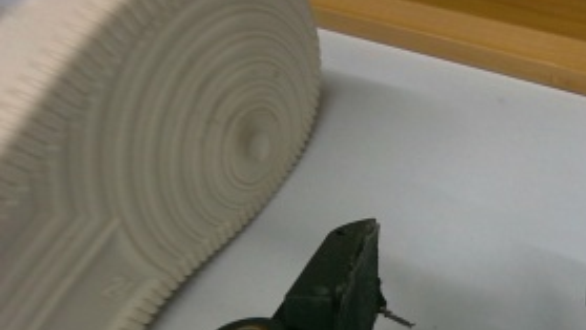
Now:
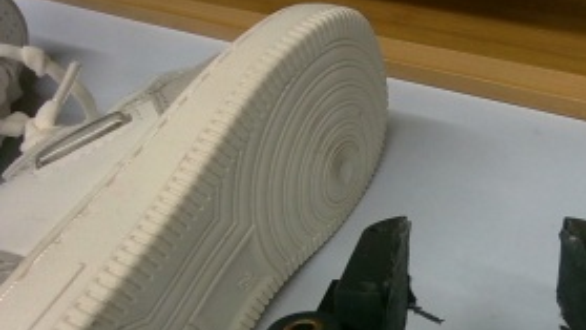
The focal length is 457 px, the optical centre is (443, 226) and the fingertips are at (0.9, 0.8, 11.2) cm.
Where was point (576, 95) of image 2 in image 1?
[548, 58]
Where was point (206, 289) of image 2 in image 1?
[46, 305]
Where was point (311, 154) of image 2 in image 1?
[202, 125]
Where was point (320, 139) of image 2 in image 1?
[214, 106]
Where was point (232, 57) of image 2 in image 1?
out of view
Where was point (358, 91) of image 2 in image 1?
[272, 45]
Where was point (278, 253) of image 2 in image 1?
[163, 250]
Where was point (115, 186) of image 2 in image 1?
out of view
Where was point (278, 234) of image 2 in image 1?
[160, 227]
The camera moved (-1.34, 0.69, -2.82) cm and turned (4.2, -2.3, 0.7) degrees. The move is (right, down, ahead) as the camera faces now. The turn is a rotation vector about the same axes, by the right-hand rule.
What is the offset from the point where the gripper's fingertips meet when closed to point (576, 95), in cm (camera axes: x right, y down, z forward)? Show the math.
Same point in image 1: (548, 58)
Lens distortion: small
With the camera's turn undone = (548, 58) rotated by (-4.2, 2.3, -0.7) degrees = (563, 92)
Shift in x = 563 − 576 = -13 px
Pixels from centre = 563 − 443 = 120 px
Depth = (focal length × move right − pixels from centre × move ahead) / shift = (457 × (-1.34) − 120 × (-2.82)) / (-13) = (-612.38 − (-338.4)) / (-13) = -273.98 / (-13) = 21.1 cm
Right of the camera = (x − centre x) × depth / focal length = (576 − 443) × 21.1 / 457 = 6.1 cm
Down from the camera = (y − centre y) × depth / focal length = (95 − 226) × 21.1 / 457 = -6.0 cm
From the fingertips = (right, down, depth) − fingertips = (6.1, -6.0, 21.1) − (0.9, 0.8, 11.2) = (5.2, -6.8, 9.9) cm
Would closing now pinch that exact spot? no
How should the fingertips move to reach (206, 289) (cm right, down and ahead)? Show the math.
Same point in image 1: (46, 305)
Lens distortion: small
With the camera's turn undone = (46, 305) rotated by (-4.2, 2.3, -0.7) degrees = (72, 341)
Shift in x = 72 − 206 = -134 px
Pixels from centre = 72 − 443 = -371 px
Depth = (focal length × move right − pixels from centre × move ahead) / shift = (457 × (-1.34) − (-371) × (-2.82)) / (-134) = (-612.38 − 1046.22) / (-134) = -1658.6 / (-134) = 12.4 cm
Right of the camera = (x − centre x) × depth / focal length = (206 − 443) × 12.4 / 457 = -6.4 cm
Down from the camera = (y − centre y) × depth / focal length = (289 − 226) × 12.4 / 457 = 1.7 cm
From the fingertips = (right, down, depth) − fingertips = (-6.4, 1.7, 12.4) − (0.9, 0.8, 11.2) = (-7.3, 0.9, 1.2) cm
Would closing now pinch that exact spot? no
